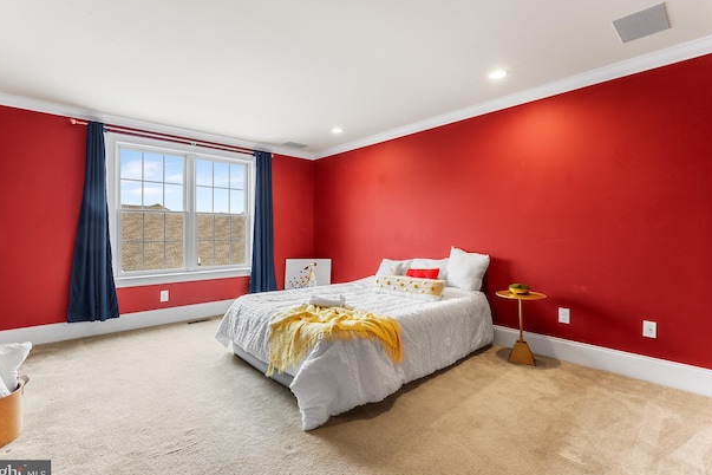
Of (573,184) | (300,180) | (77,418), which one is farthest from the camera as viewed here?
(300,180)

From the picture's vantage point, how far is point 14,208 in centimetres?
347

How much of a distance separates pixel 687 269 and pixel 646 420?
1201 mm

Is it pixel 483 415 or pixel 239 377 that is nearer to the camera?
pixel 483 415

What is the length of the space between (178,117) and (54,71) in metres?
1.28

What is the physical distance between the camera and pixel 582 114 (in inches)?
125

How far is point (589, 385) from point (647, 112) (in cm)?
219

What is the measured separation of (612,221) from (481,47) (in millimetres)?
1814

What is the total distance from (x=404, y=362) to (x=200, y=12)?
8.87 feet

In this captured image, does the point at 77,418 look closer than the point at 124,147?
Yes

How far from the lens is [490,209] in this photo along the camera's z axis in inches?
148

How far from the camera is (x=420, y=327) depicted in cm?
278

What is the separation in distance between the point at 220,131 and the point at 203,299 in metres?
2.31

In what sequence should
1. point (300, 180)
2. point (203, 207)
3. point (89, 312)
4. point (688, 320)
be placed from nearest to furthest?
1. point (688, 320)
2. point (89, 312)
3. point (203, 207)
4. point (300, 180)

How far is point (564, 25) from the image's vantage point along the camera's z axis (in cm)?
236

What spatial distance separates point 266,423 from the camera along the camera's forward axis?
7.13 feet

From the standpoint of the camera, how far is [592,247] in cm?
312

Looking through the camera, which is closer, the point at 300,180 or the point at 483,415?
the point at 483,415

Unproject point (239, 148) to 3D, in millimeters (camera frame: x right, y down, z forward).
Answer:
(-1724, -1312, 5101)

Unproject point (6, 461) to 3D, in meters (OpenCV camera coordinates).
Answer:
(-1.79, 1.15, 1.76)

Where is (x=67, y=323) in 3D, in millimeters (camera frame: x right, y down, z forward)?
(-3152, 934, 3759)

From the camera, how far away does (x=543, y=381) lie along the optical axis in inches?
111

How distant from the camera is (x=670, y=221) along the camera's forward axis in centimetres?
275
